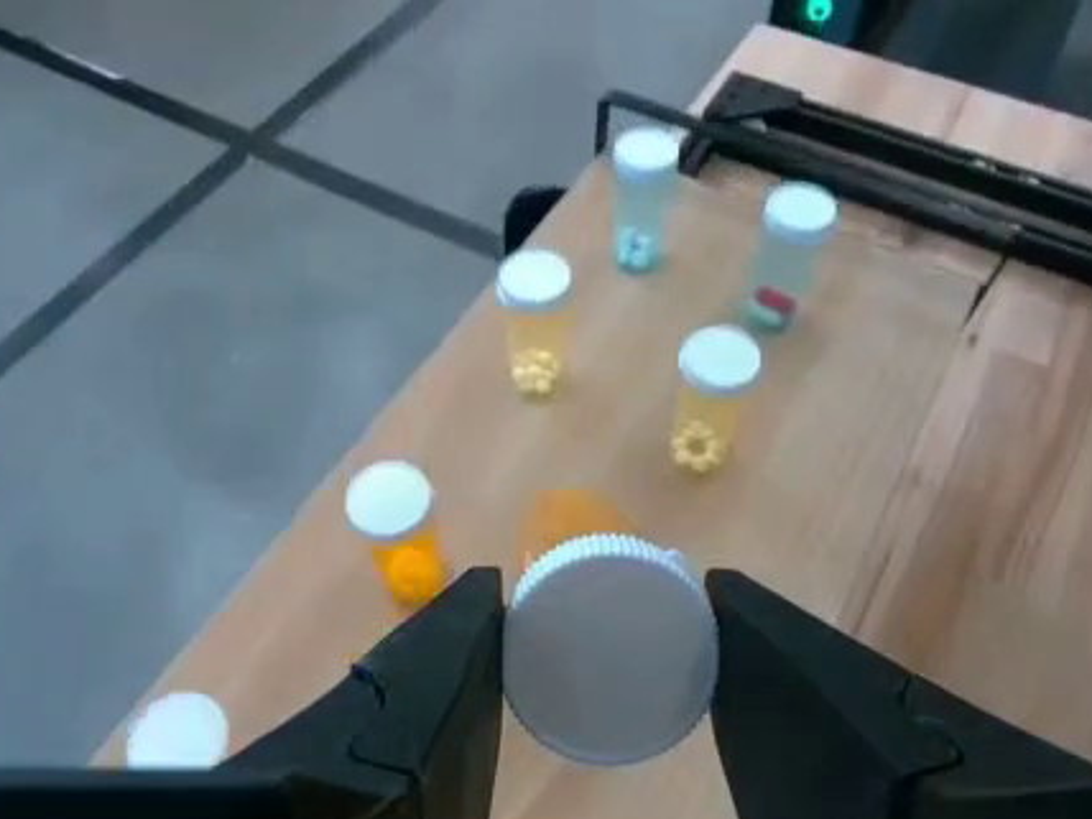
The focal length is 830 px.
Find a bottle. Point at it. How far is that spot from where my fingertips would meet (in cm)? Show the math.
Where the fingertips would meet: at (617, 610), depth ≈ 11.0 cm
Bottle: at (799, 207), depth ≈ 31.7 cm
Forward = object depth - fingertip depth = 31.7 - 11.0 = 20.7 cm
Right of the fingertips ≈ 8.9 cm
Down from the fingertips ≈ -11.8 cm
Distance = √(forward² + right² + down²) = √(20.7² + 8.9² + (-11.8)²) = 25.4 cm
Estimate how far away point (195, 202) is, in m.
1.854
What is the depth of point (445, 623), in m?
0.085
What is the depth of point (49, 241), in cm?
180.5
